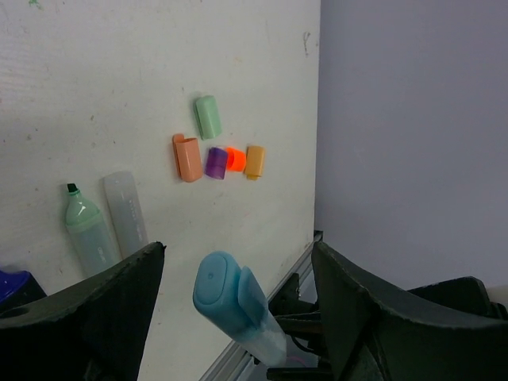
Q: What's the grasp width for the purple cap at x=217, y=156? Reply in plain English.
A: Around 0.8 inches, I'd say.
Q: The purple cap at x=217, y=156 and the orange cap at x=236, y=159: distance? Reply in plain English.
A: I'd say 1.5 inches.
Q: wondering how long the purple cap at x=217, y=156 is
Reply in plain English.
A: Probably 1.3 inches.
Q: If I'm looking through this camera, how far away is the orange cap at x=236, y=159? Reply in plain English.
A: Roughly 14.6 inches from the viewpoint.
